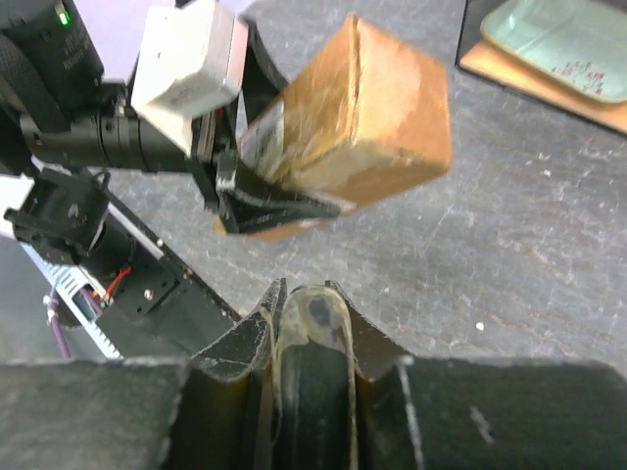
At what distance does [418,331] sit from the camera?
1.271 feet

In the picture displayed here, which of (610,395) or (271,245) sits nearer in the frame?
(610,395)

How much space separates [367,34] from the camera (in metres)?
0.202

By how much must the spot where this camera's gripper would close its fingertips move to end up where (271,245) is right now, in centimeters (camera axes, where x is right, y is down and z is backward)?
(-4.7, -1.0, -32.1)

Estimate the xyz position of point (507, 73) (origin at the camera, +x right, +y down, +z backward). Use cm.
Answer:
(25.9, -21.5, -50.2)

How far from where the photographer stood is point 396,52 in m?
0.211

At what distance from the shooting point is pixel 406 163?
210 mm

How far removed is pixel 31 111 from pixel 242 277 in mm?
283

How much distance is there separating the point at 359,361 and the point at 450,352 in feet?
1.096

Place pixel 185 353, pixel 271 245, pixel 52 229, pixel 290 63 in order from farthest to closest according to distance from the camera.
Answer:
pixel 290 63
pixel 271 245
pixel 185 353
pixel 52 229

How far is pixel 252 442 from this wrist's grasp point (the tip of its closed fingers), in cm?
9.1

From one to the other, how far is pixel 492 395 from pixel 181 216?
1.720ft

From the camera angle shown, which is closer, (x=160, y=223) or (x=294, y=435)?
(x=294, y=435)

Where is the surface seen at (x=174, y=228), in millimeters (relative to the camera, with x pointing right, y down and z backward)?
(-183, -10, -512)

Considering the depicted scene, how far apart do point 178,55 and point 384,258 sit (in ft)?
1.051

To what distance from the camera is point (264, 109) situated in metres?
0.292

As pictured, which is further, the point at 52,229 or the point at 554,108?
the point at 554,108

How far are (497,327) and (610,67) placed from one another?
35.5 cm

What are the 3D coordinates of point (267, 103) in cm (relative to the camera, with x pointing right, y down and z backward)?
(-3.3, -9.9, -28.5)

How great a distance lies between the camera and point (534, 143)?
1.516ft

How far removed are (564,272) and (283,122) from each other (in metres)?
0.325

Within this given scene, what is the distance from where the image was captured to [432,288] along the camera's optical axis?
1.328ft

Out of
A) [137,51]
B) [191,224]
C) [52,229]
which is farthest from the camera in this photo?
[137,51]

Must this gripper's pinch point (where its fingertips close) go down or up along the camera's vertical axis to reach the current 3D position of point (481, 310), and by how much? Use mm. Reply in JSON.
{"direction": "down", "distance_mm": 55}

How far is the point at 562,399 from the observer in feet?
0.106

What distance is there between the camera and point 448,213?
44.1 cm

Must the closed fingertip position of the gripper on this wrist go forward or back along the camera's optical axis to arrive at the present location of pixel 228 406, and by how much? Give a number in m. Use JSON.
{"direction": "back", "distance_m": 0.103}
